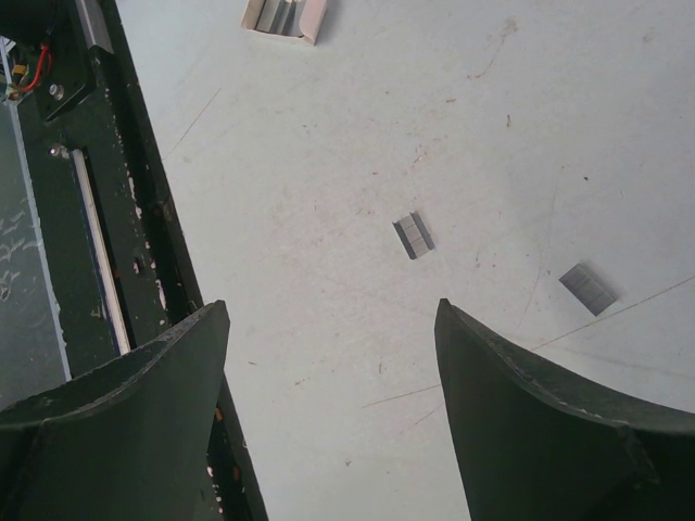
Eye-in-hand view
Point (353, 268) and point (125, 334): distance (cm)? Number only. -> 21
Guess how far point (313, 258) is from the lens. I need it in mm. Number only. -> 315
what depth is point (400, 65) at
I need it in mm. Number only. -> 301
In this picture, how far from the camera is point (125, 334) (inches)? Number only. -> 15
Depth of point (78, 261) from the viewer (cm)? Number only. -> 40
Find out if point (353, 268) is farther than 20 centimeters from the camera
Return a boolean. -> true
